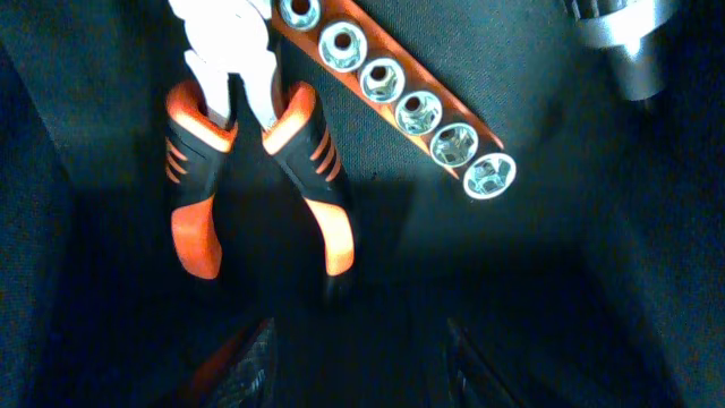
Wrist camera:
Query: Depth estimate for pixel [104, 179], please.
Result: Approximately 12.0 centimeters.
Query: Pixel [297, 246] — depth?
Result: Approximately 14.1 centimeters.
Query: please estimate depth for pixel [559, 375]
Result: Approximately 12.5 centimeters.
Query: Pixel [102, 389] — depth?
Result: Approximately 11.2 centimeters.
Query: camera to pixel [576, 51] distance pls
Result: Approximately 11.0 centimeters.
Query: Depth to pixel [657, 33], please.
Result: Approximately 9.3 centimeters.
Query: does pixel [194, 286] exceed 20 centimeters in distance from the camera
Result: No.
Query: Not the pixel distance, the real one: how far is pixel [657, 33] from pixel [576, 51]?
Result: Approximately 2.1 centimeters.
